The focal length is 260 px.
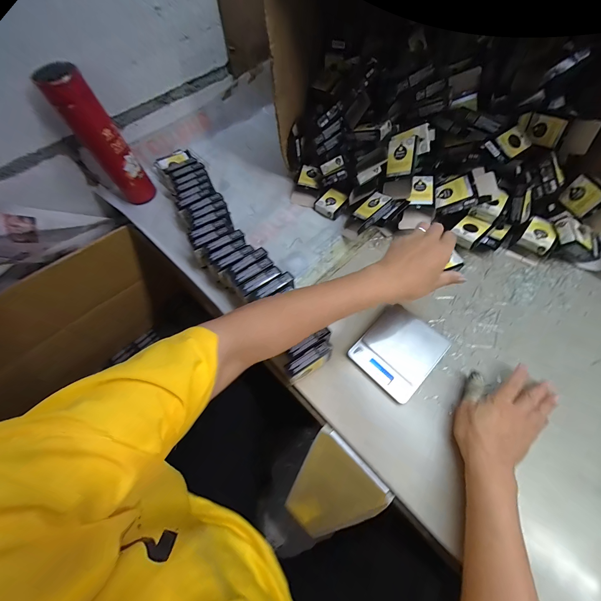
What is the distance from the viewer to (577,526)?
1.011ft

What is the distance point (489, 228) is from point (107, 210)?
801 millimetres

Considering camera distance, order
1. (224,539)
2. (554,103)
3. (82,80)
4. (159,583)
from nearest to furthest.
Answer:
(159,583)
(224,539)
(82,80)
(554,103)

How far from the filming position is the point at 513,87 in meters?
0.508

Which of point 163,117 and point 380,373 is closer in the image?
point 380,373

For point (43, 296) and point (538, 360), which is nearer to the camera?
point (538, 360)

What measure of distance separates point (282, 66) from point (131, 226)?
0.436 m

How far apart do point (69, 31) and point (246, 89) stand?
0.380m

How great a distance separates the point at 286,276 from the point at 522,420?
370mm

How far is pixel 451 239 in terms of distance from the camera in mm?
350

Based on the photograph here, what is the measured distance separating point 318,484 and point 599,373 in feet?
1.491

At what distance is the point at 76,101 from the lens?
41.2 cm

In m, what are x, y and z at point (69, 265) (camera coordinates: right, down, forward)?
(-0.472, -0.072, 0.531)

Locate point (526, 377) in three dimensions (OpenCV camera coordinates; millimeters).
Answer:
(317, 108, 363)

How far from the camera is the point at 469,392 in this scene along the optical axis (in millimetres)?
357

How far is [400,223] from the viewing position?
0.495 m

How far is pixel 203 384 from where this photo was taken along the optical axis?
0.772ft

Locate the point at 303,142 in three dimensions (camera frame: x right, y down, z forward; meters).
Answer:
(0.006, -0.349, 0.572)

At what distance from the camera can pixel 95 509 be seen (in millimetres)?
167

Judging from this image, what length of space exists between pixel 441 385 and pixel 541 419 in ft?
0.403

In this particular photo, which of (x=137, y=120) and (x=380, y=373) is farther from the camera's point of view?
(x=137, y=120)

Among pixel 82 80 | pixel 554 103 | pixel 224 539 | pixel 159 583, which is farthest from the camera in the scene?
pixel 554 103

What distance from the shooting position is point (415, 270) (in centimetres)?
31.9
